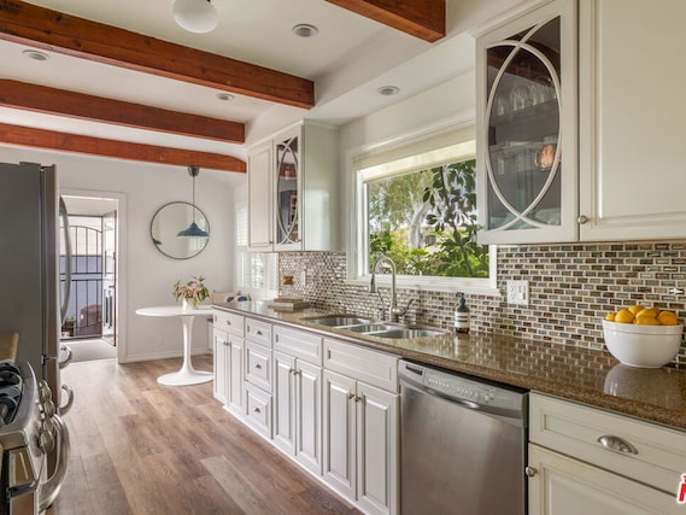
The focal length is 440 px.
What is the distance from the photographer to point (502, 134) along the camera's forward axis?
6.12 ft

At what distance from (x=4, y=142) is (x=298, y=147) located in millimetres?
2943

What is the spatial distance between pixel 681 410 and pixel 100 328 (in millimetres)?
8707

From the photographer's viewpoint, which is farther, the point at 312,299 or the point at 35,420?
the point at 312,299

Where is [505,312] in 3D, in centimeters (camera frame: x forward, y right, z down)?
(220, 82, 28)

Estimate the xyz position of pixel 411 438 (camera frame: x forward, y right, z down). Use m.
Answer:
(1.90, 0.30, 0.78)

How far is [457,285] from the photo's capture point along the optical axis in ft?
8.25

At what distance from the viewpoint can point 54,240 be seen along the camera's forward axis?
220cm

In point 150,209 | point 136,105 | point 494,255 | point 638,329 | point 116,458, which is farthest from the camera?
point 150,209

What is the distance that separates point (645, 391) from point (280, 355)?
2109 millimetres

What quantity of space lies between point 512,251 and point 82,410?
12.3ft

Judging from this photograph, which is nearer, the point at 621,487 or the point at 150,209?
the point at 621,487

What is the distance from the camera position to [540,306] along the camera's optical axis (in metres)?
2.04

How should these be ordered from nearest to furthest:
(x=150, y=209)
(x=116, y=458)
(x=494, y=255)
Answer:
1. (x=494, y=255)
2. (x=116, y=458)
3. (x=150, y=209)

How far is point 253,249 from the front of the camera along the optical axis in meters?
4.08

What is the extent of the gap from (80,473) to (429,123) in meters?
3.02

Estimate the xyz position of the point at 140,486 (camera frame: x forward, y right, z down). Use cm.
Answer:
(256, -117, 132)

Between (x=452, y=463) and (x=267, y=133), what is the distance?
9.97 ft

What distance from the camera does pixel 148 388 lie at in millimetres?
4457

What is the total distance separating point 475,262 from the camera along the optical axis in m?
2.53

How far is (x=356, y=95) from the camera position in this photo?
9.41 feet

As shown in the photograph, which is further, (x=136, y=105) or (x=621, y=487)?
(x=136, y=105)

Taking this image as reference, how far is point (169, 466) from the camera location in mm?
2801
